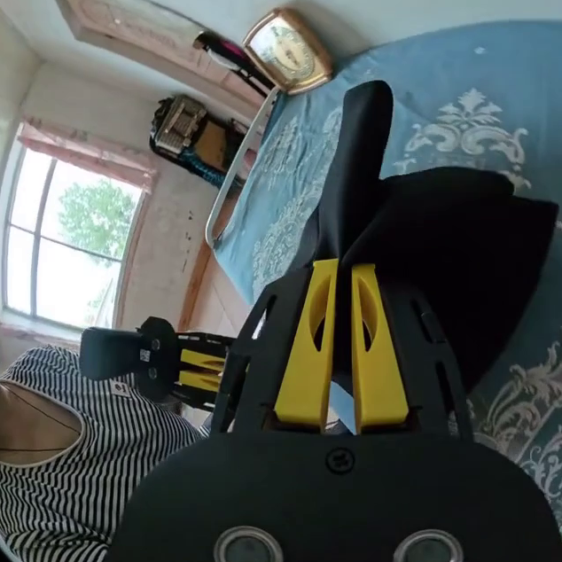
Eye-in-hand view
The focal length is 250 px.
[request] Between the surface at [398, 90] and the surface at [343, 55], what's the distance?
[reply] Roughly 483 mm.
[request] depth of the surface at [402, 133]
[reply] Roughly 483 mm.
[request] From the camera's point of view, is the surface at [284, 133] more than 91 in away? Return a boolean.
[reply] False
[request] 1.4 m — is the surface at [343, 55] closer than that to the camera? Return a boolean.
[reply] True
